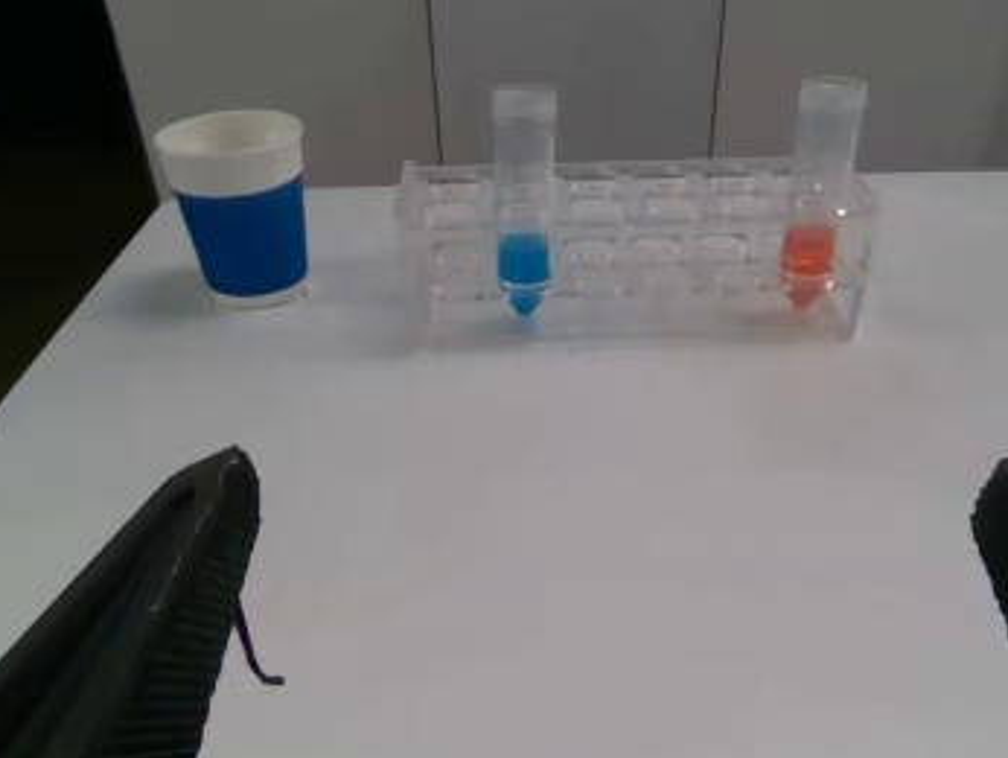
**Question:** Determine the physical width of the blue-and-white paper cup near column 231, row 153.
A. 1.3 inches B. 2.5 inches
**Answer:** B.

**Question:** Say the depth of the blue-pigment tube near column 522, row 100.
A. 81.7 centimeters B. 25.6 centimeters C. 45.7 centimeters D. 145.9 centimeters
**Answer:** C.

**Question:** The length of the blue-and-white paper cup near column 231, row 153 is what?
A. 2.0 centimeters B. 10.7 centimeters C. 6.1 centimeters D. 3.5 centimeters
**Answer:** B.

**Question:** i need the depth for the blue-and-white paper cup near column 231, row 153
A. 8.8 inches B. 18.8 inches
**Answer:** B.

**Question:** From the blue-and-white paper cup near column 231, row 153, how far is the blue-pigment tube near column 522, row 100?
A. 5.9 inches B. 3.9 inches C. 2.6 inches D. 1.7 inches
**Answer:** A.

